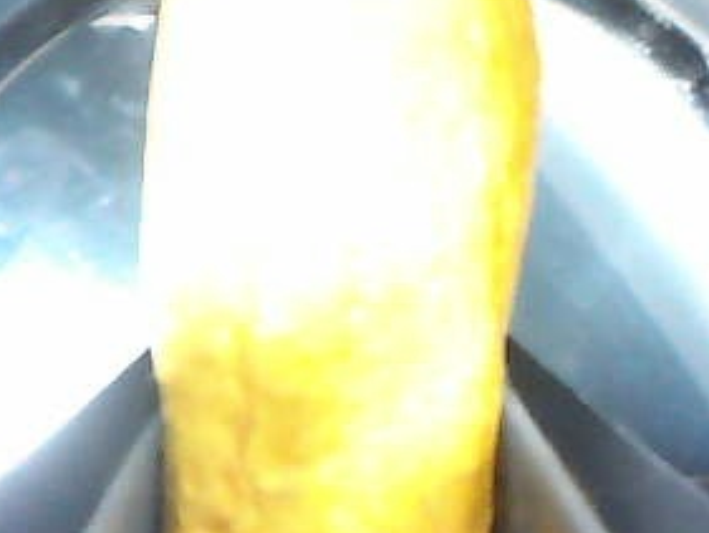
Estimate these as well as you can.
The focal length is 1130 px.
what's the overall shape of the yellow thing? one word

elongated

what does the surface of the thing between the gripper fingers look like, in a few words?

blotchy yellow with a blown-out white glare

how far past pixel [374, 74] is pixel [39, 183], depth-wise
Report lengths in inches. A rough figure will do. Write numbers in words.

three inches

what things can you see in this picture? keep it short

a long yellow object, gripper fingers, a shiny round metallic surface

